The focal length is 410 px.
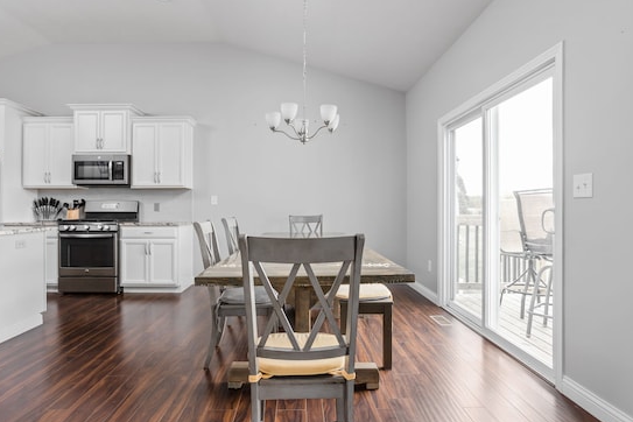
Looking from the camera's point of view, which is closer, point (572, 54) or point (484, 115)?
point (572, 54)

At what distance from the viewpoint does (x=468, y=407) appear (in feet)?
6.99

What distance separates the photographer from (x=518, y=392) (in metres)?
2.32

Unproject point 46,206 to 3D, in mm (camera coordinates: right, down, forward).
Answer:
(-3483, -53, 5215)

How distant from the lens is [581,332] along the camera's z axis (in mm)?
2178

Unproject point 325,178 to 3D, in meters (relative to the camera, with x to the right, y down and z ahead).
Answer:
(0.12, -0.43, 5.54)

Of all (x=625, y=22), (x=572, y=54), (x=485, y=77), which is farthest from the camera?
(x=485, y=77)

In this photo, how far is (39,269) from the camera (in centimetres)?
355

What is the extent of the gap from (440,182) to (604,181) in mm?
2347

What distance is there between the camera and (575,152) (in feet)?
7.27

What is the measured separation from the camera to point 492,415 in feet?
6.72

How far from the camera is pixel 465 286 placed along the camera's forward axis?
4.16m

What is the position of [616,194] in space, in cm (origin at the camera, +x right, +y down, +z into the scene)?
(136, -8, 192)

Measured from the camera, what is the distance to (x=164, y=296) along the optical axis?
4769mm

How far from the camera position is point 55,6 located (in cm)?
450

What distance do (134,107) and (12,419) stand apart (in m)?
4.00

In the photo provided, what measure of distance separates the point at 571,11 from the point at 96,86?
17.7 feet

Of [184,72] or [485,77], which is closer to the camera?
[485,77]

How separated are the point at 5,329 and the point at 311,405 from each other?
8.35 ft

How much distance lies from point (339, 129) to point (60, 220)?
3.64m

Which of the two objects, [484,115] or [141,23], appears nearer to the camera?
[484,115]

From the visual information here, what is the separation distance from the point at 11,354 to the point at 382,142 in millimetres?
4526

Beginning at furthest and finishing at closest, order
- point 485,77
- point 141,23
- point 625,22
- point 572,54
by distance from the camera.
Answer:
point 141,23, point 485,77, point 572,54, point 625,22
